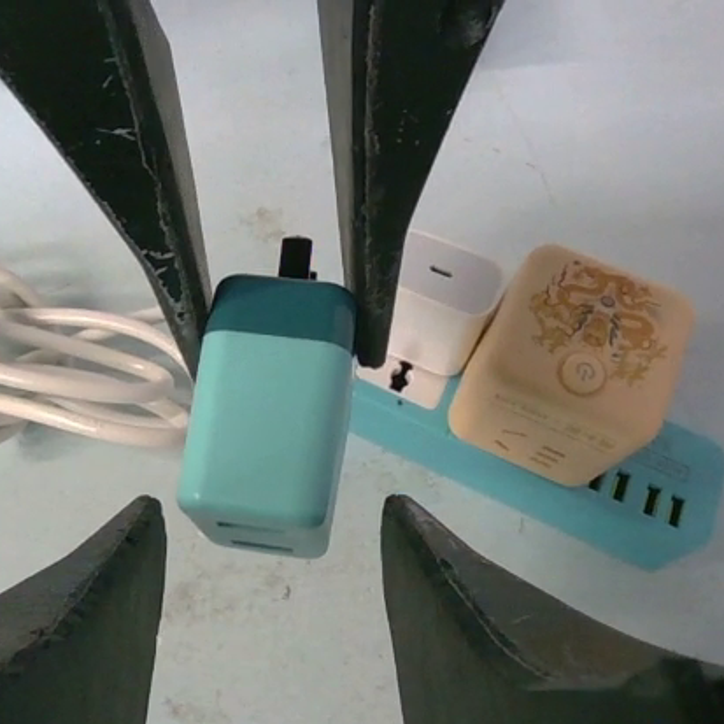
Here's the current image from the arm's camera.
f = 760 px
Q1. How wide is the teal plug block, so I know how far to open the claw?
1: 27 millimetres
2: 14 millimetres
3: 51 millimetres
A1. 1

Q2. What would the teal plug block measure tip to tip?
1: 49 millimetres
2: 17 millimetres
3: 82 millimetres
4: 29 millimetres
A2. 1

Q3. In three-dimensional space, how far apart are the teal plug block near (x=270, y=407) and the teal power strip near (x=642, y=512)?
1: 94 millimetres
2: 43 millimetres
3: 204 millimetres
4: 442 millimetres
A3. 3

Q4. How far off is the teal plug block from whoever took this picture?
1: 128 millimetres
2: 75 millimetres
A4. 1

